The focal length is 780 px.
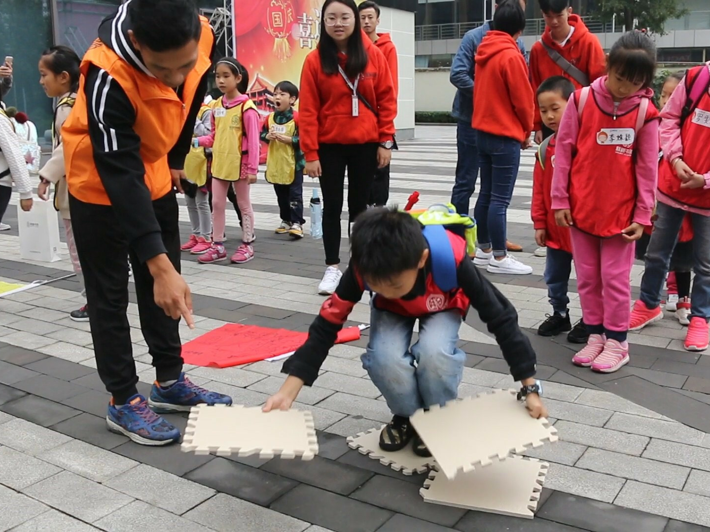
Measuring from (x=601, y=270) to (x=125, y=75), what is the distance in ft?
8.00

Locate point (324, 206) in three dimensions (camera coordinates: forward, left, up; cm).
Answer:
(531, 20, 40)

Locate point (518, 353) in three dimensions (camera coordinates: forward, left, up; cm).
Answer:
(258, -54, -29)

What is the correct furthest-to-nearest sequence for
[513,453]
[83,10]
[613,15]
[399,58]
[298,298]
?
[613,15] → [399,58] → [83,10] → [298,298] → [513,453]

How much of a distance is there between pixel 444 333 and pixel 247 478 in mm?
861

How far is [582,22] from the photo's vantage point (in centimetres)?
541

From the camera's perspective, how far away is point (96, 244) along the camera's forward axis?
2979 millimetres

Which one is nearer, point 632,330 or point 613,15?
point 632,330

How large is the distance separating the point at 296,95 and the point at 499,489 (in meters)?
5.84

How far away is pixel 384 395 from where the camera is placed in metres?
2.90

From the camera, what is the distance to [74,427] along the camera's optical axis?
3.21 meters

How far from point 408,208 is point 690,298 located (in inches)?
98.7

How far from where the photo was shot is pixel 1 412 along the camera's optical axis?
11.1ft

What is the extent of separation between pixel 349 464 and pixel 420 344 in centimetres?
53

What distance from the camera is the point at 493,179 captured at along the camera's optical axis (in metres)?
5.80

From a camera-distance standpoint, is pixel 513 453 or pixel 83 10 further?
pixel 83 10

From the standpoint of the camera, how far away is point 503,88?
5.64 meters

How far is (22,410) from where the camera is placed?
11.2 feet

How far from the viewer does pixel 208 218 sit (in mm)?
6935

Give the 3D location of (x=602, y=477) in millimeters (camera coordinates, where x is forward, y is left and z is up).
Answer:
(2708, -864, -738)

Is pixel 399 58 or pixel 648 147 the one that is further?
pixel 399 58

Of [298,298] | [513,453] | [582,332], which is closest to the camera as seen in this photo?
[513,453]

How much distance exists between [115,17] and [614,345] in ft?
8.92
